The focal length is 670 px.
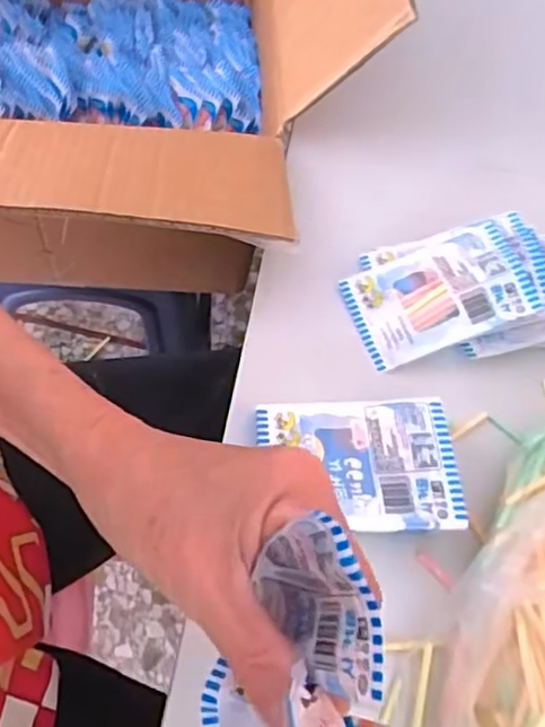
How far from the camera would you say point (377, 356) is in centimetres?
45.4

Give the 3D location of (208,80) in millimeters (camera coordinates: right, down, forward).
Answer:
(-63, -275, 616)

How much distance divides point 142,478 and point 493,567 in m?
0.20

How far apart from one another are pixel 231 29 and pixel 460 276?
0.39 metres

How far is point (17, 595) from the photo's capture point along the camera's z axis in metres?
0.42

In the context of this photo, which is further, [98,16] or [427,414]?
[98,16]

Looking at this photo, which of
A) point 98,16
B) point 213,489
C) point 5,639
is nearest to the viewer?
point 213,489

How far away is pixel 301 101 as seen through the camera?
0.48 m

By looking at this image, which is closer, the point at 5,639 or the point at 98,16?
the point at 5,639

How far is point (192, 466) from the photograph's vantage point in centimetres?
24.7

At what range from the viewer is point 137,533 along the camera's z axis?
0.804 feet

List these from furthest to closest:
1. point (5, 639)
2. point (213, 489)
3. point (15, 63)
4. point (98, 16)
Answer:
point (98, 16) → point (15, 63) → point (5, 639) → point (213, 489)

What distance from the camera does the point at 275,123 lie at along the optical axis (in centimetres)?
49.8

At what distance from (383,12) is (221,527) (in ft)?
1.13

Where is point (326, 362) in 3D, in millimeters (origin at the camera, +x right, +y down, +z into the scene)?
(31, -4, 452)

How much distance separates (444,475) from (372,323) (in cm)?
10.6

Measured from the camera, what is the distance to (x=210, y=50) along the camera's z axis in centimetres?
63.6

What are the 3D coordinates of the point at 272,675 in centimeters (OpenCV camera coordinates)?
(-0.3, 9.4, 22.9)

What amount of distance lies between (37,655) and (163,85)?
500 millimetres

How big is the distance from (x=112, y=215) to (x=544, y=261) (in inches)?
10.85

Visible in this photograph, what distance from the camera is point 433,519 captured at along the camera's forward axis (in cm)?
38.8

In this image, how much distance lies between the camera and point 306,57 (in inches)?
18.66

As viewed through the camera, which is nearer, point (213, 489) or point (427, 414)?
point (213, 489)
